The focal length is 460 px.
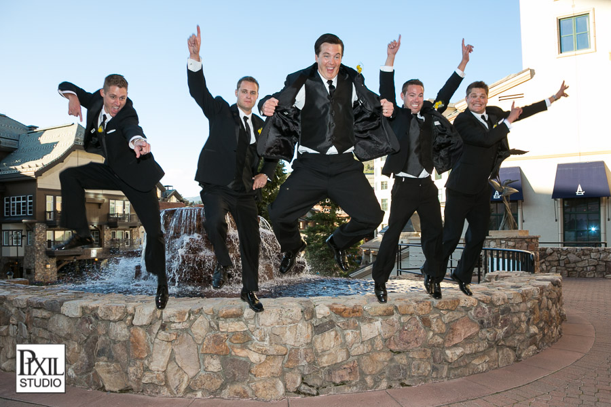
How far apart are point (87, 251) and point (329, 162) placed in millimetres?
34004

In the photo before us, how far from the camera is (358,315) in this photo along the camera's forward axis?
4711 millimetres

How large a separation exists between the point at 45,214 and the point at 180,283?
27.5 meters

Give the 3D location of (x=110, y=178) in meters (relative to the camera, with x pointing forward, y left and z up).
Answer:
(4.77, 2.04, 0.26)

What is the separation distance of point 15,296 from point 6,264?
32.2 metres

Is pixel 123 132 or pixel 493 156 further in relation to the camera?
pixel 493 156

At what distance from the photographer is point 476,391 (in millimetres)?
4613

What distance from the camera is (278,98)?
175 inches

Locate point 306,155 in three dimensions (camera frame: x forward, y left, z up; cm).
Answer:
(476, -1, 50)

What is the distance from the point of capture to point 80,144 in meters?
30.8

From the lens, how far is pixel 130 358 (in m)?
4.62

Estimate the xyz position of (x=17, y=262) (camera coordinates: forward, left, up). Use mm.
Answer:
(32281, 20425, -4210)

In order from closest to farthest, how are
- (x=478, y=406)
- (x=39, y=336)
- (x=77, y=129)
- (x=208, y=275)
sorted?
(x=478, y=406)
(x=39, y=336)
(x=208, y=275)
(x=77, y=129)

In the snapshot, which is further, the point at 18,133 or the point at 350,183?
the point at 18,133

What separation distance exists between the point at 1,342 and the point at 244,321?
10.9 ft

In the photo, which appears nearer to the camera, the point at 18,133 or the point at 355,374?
the point at 355,374

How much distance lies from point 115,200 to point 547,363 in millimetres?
36574

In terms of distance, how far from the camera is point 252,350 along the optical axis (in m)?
4.49

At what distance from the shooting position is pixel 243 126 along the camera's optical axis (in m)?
5.04

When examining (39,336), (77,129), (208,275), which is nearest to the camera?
(39,336)

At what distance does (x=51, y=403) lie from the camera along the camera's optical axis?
4.39 metres

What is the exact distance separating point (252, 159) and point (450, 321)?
287cm

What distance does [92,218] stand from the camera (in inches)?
1382
